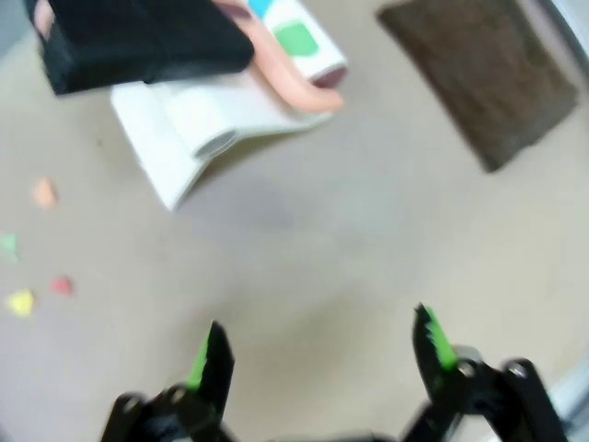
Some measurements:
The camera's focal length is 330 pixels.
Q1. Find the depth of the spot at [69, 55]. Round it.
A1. 7 centimeters

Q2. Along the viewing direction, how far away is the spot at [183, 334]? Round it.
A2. 23 centimeters

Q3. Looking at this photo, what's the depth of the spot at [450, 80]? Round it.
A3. 22 centimeters

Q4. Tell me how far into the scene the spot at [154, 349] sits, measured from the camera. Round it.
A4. 23 centimeters

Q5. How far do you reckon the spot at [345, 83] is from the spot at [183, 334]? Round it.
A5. 22 centimeters

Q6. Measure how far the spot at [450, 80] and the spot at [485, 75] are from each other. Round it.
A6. 4 centimeters

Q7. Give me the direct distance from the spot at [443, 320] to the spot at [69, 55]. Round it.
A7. 28 centimeters

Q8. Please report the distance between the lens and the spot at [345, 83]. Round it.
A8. 23 centimeters

